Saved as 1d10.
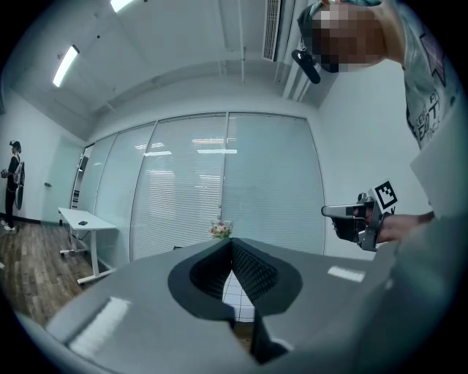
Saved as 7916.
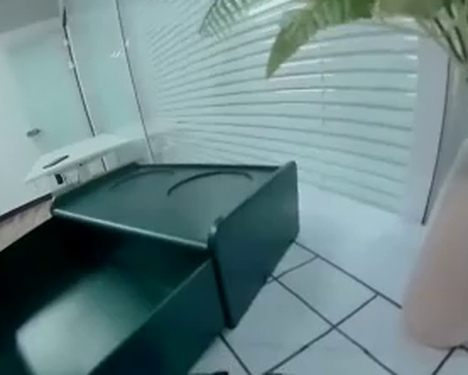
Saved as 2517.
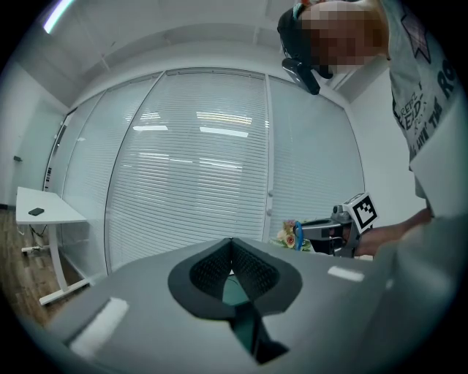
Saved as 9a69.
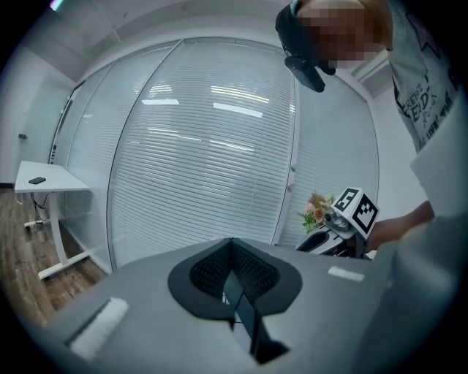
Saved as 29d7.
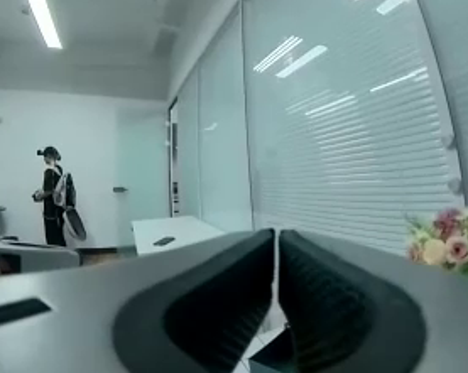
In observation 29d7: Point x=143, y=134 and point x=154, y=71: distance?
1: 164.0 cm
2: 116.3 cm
2
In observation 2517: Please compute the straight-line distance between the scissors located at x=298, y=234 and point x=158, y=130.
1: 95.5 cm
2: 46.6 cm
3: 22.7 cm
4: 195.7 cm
1
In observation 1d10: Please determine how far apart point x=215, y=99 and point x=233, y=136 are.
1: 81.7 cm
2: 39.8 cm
1
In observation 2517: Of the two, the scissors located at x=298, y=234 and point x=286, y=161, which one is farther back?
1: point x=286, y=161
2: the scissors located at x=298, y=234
1
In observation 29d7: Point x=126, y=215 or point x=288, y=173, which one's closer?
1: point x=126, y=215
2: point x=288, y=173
2
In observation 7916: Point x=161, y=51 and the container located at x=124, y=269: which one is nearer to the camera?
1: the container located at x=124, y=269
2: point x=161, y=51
1
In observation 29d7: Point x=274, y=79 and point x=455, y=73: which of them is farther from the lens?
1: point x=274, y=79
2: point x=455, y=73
1
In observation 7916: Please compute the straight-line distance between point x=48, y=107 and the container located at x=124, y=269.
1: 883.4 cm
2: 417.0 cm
2
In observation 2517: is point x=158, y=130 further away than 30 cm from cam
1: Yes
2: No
1
